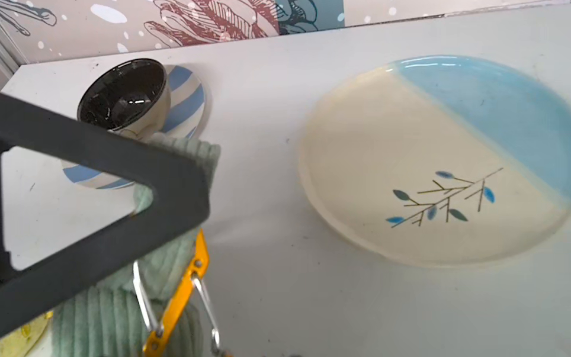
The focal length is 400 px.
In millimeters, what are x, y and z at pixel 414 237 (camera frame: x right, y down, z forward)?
(90, 39, 327)

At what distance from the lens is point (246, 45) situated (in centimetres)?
53.0

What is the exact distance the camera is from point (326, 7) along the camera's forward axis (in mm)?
531

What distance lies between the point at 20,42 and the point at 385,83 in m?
0.663

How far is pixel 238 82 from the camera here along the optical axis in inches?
19.27

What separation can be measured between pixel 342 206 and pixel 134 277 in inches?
10.31

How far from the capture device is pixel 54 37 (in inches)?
25.31

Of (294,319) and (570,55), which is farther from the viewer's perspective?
(570,55)

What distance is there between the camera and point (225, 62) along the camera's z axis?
0.519 meters

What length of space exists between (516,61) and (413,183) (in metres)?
0.164

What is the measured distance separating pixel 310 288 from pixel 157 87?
267 mm

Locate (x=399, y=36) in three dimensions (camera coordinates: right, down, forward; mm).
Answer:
(120, -149, 474)

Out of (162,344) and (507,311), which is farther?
(507,311)

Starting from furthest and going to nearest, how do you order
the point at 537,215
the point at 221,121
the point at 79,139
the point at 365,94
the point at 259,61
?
1. the point at 259,61
2. the point at 221,121
3. the point at 365,94
4. the point at 537,215
5. the point at 79,139

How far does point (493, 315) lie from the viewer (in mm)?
298

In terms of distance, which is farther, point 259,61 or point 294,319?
point 259,61

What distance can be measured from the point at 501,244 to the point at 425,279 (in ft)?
0.173

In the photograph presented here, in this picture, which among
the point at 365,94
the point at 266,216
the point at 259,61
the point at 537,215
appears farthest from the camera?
the point at 259,61

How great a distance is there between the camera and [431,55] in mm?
446

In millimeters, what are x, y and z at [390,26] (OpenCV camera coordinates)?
(114, -165, 488)

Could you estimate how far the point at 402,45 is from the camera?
464 millimetres

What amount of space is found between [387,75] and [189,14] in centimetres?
31.1

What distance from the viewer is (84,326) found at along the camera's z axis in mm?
102
